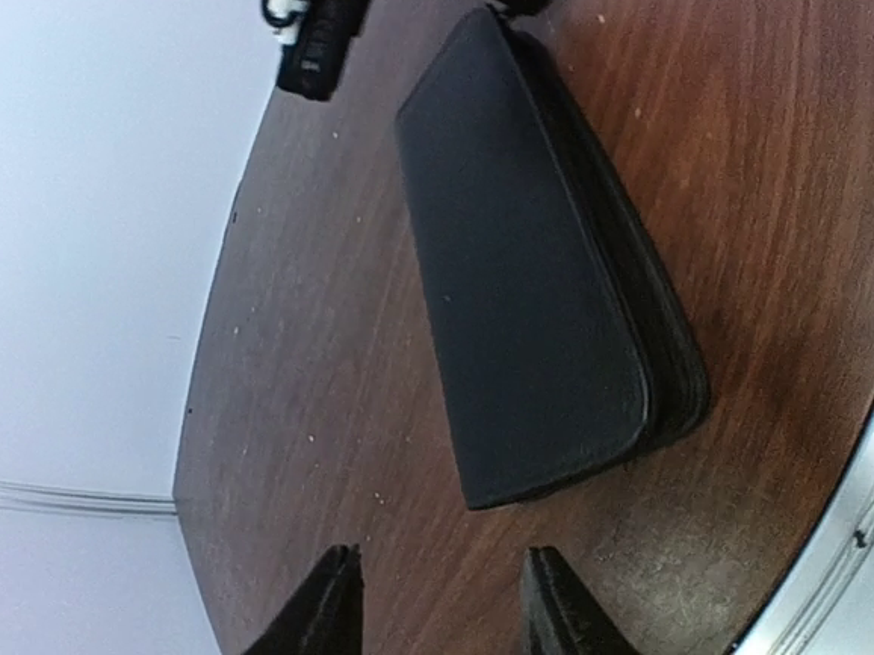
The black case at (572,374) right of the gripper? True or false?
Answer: true
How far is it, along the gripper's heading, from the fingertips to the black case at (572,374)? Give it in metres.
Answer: 0.071
